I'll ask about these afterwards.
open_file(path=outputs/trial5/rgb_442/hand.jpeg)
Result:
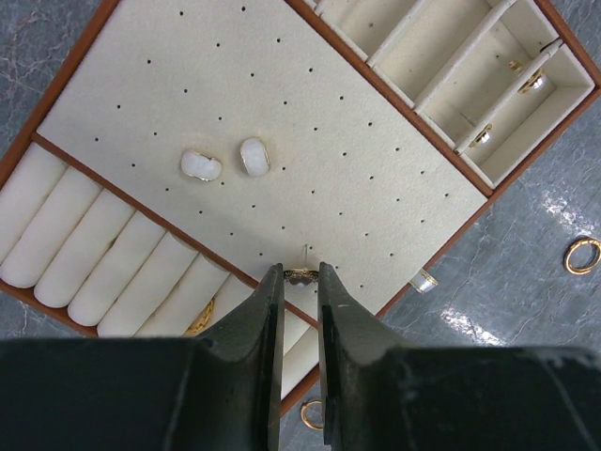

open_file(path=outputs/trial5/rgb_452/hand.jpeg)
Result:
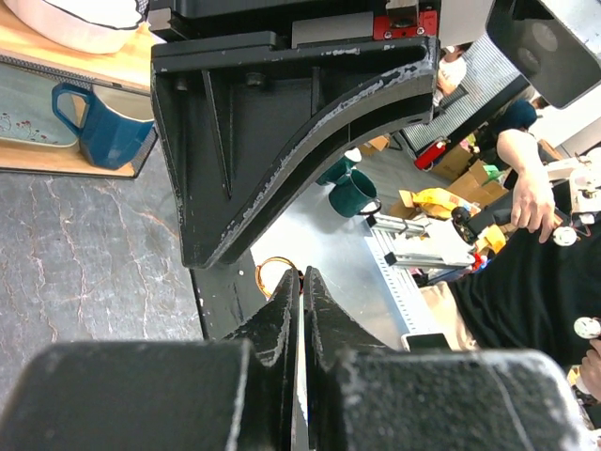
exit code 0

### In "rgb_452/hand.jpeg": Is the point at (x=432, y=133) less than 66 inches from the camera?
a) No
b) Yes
a

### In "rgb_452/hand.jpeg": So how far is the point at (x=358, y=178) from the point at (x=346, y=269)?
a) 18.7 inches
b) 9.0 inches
b

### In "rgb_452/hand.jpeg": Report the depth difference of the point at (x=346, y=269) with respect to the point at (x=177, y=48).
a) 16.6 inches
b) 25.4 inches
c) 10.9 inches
b

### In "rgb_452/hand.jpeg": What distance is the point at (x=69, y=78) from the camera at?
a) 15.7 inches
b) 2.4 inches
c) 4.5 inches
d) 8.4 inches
a

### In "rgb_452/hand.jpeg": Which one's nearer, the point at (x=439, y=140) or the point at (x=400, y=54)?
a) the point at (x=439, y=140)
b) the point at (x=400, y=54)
b

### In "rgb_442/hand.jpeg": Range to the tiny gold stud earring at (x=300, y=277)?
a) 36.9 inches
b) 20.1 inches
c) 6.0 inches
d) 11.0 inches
c

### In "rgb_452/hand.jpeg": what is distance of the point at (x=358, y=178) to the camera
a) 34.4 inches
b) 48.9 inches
a

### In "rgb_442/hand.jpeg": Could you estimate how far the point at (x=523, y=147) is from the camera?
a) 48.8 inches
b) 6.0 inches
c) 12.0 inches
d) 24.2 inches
b

